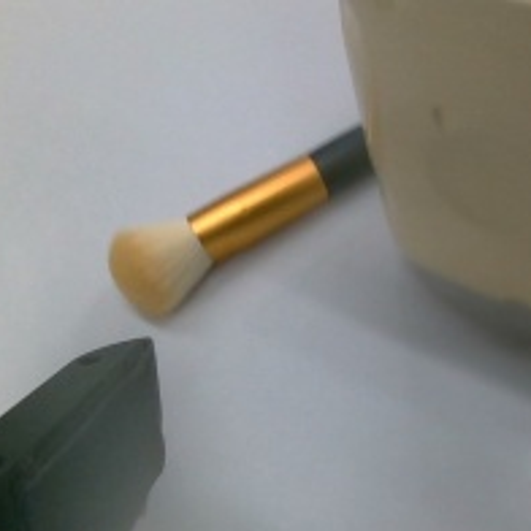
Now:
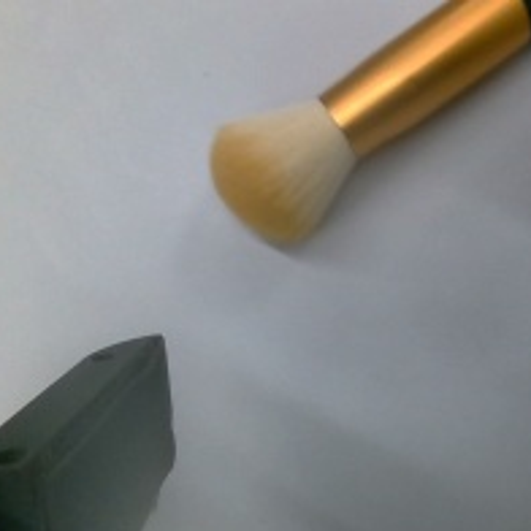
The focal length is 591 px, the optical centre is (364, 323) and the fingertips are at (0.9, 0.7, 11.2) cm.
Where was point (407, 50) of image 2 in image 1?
[246, 193]
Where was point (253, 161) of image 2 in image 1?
[135, 248]
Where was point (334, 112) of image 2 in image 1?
[194, 224]
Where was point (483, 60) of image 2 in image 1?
[295, 204]
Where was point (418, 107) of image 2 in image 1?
[253, 229]
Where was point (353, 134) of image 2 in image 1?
[205, 240]
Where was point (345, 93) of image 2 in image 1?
[203, 215]
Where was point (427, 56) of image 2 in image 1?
[258, 196]
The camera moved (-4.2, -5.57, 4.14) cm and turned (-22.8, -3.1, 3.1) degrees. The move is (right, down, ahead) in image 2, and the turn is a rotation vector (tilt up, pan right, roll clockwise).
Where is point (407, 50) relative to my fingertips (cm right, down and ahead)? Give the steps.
Match in image 1: (246, 193)
Lens distortion: small
With the camera's turn undone = (246, 193) rotated by (22.8, 3.1, -3.1) degrees = (245, -83)
Shift in x = 245 - 407 = -162 px
Pixels from centre = 245 - 364 = -119 px
Depth = (focal length * move right - pixels from centre * move ahead) / shift = (591 * (-4.2) - (-119) * 4.14) / (-162) = (-2482.2 - (-492.66)) / (-162) = -1989.54 / (-162) = 12.3 cm
Right of the camera = (x - centre x) * depth / focal length = (407 - 364) * 12.3 / 591 = 0.9 cm
Down from the camera = (y - centre y) * depth / focal length = (50 - 323) * 12.3 / 591 = -5.7 cm
From the fingertips = (right, down, depth) - fingertips = (0.9, -5.7, 12.3) - (0.9, 0.7, 11.2) = (0.0, -6.4, 1.1) cm
Is that point where the fingertips would close? no
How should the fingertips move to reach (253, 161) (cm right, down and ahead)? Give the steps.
Match in image 1: (135, 248)
Lens distortion: small
With the camera's turn undone = (135, 248) rotated by (22.8, 3.1, -3.1) degrees = (132, 0)
Shift in y = 0 - 161 = -161 px
Pixels from centre = 0 - 323 = -323 px
Depth = (focal length * move down - pixels from centre * move ahead) / shift = (591 * (-5.57) - (-323) * 4.14) / (-161) = (-3291.87 - (-1337.22)) / (-161) = -1954.65 / (-161) = 12.1 cm
Right of the camera = (x - centre x) * depth / focal length = (253 - 364) * 12.1 / 591 = -2.3 cm
Down from the camera = (y - centre y) * depth / focal length = (161 - 323) * 12.1 / 591 = -3.3 cm
From the fingertips = (right, down, depth) - fingertips = (-2.3, -3.3, 12.1) - (0.9, 0.7, 11.2) = (-3.2, -4.0, 0.9) cm
Is that point where the fingertips would close? no
